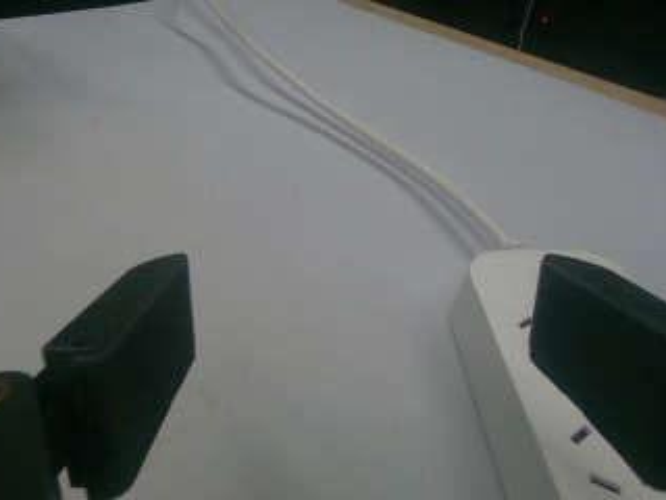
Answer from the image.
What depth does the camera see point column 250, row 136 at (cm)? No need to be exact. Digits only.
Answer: 31
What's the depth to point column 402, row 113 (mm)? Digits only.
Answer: 355
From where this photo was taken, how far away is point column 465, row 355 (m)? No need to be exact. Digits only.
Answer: 0.18
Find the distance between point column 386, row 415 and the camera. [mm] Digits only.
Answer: 167
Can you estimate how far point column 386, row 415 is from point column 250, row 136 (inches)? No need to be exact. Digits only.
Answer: 8
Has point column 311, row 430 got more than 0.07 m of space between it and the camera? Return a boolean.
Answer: true
